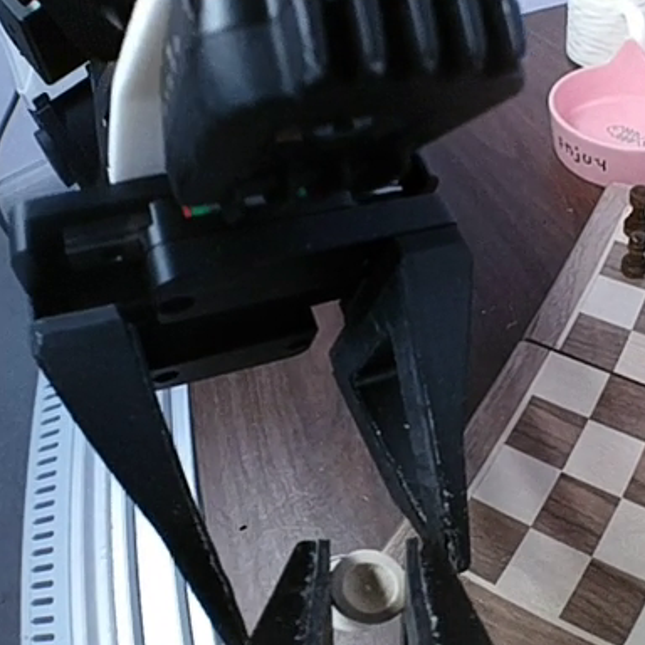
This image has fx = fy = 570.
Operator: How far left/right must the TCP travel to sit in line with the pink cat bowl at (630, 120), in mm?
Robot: 218 mm right
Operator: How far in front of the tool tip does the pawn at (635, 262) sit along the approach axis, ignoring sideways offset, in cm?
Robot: 20.5 cm
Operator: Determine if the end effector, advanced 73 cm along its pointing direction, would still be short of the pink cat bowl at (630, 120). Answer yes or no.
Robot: no
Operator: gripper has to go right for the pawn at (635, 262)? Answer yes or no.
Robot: yes
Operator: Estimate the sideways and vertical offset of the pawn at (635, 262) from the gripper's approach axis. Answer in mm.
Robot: 152 mm right, 30 mm down
